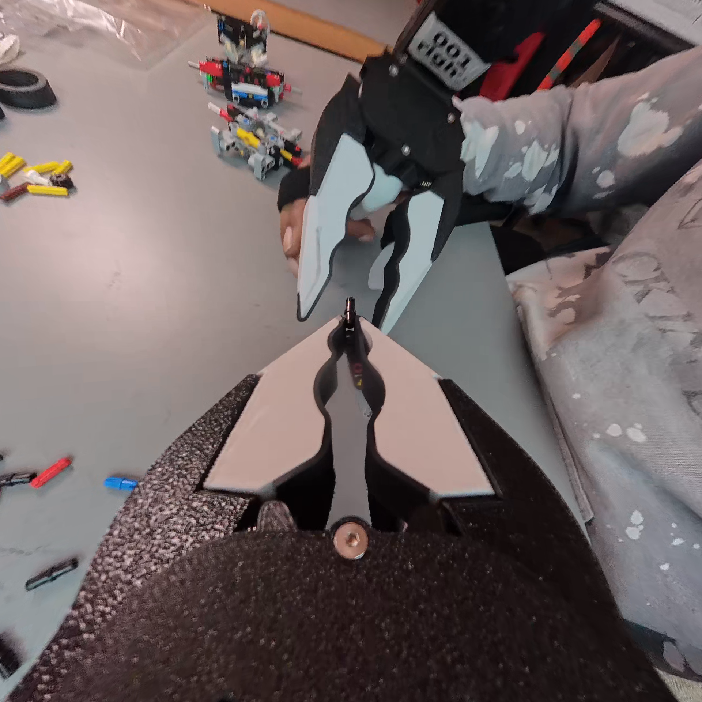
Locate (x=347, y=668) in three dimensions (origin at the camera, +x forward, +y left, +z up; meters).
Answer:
(0.039, 0.001, -0.042)

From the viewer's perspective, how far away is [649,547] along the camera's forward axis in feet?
0.61

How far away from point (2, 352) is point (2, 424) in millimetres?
45

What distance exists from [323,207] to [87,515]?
19.6cm

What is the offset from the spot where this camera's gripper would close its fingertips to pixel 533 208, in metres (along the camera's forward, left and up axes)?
(0.209, -0.224, 0.160)

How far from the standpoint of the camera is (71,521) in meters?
0.14

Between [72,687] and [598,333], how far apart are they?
288mm

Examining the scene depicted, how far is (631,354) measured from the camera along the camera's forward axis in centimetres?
20.6

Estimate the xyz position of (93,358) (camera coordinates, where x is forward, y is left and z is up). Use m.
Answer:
(0.181, 0.158, -0.005)

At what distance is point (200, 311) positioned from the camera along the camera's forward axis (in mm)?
214

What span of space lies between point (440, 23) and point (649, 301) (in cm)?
22.6

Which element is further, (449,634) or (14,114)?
(14,114)

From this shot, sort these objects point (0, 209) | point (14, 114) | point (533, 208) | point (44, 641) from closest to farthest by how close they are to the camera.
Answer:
point (44, 641)
point (0, 209)
point (14, 114)
point (533, 208)

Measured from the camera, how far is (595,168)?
0.997 ft

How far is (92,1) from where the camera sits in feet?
1.12

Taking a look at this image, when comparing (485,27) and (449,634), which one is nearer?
(449,634)

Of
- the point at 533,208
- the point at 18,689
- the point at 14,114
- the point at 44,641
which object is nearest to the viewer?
the point at 18,689

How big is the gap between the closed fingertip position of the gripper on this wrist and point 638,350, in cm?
20.8

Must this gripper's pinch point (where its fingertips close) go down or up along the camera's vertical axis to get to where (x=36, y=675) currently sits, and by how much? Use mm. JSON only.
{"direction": "down", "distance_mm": 59}

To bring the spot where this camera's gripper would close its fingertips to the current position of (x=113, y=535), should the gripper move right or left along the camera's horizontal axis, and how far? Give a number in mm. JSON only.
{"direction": "left", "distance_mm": 46}

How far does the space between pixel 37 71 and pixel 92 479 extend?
0.38 meters

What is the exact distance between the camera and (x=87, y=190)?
0.24m

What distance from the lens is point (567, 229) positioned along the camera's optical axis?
165.8cm

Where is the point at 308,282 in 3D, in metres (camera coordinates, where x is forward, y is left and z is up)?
(0.160, 0.023, 0.037)

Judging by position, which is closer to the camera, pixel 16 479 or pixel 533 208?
pixel 16 479

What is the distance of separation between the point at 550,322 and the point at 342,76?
0.49 meters

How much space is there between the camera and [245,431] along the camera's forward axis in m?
0.08
